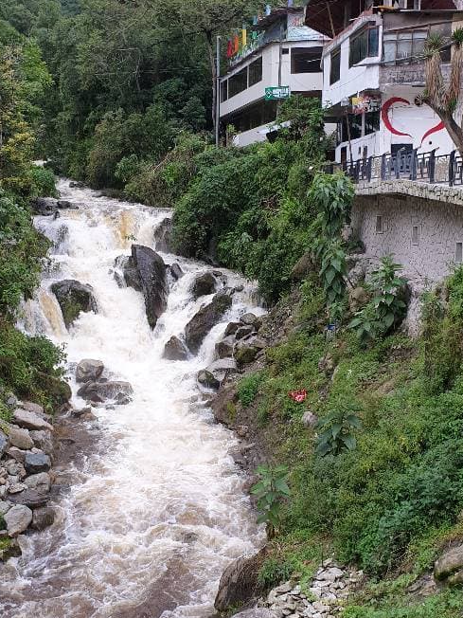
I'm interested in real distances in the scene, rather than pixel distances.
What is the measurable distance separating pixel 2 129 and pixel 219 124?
16.2 meters

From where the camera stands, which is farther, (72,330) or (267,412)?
(72,330)

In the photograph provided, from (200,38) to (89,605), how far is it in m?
36.7

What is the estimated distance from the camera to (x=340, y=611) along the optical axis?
8108 mm

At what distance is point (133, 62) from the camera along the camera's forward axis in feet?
130

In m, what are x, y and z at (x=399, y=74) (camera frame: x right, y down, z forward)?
(5.95, -8.31, 21.72)

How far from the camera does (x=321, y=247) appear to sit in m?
17.5

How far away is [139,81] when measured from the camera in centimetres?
4053

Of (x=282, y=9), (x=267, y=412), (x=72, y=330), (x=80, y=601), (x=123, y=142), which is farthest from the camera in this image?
(x=123, y=142)

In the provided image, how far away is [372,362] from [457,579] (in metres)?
7.62

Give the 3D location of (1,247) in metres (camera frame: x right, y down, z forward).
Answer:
(-6.92, -1.84, 18.67)

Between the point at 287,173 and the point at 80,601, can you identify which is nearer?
the point at 80,601

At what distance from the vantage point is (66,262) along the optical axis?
77.3 feet

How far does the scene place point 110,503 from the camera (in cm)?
1340

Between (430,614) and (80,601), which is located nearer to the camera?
(430,614)

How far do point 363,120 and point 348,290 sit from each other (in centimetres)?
909

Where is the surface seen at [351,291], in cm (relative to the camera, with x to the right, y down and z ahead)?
(345, -50, 1746)

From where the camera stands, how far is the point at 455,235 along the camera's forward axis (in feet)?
46.9

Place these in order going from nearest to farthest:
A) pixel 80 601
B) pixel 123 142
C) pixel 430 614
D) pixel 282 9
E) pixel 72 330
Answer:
pixel 430 614 → pixel 80 601 → pixel 72 330 → pixel 282 9 → pixel 123 142

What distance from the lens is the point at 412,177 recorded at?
16192 mm

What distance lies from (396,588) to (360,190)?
13.1 metres

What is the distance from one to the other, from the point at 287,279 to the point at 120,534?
35.8 feet

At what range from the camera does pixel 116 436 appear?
648 inches
